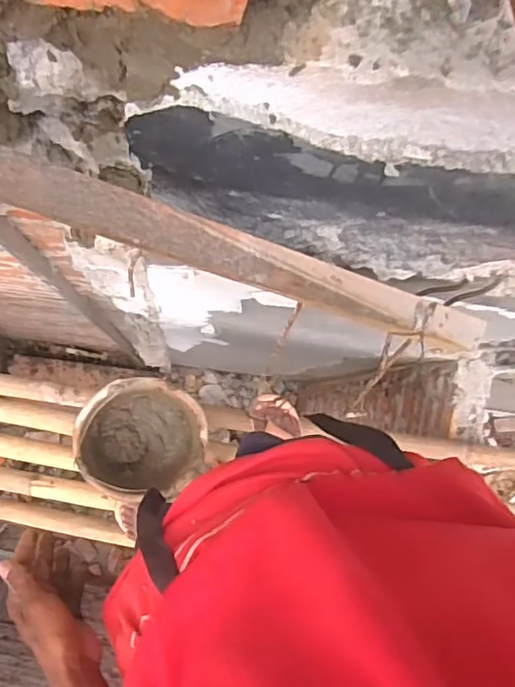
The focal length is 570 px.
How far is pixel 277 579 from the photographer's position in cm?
35.9

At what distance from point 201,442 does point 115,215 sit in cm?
74.5

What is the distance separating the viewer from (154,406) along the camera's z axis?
1.287 metres

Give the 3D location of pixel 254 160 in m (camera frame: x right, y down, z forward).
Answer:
(-0.012, -0.154, 0.548)

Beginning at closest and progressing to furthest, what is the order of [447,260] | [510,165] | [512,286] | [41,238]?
[510,165] → [447,260] → [512,286] → [41,238]

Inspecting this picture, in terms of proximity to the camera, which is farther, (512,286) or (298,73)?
(512,286)

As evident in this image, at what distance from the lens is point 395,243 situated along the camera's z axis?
66.9cm

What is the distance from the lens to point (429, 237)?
26.22 inches

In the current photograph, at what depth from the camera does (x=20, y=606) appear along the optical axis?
46.4cm

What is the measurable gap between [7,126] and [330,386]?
210.0 cm

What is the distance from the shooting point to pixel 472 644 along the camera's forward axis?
0.783ft

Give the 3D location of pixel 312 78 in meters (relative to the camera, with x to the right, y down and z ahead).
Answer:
(0.028, -0.175, 0.446)

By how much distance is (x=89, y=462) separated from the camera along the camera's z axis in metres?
1.178

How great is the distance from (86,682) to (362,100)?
519mm

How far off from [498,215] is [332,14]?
0.275 metres

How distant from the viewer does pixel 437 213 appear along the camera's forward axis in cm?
62.9

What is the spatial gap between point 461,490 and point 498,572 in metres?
0.147

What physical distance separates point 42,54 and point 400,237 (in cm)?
39.0

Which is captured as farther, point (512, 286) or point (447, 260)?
point (512, 286)

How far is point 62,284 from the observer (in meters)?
1.218

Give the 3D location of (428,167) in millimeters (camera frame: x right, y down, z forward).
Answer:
(130, -137, 545)

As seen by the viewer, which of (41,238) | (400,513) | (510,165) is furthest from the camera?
(41,238)

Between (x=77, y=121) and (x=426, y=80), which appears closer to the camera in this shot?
(x=426, y=80)
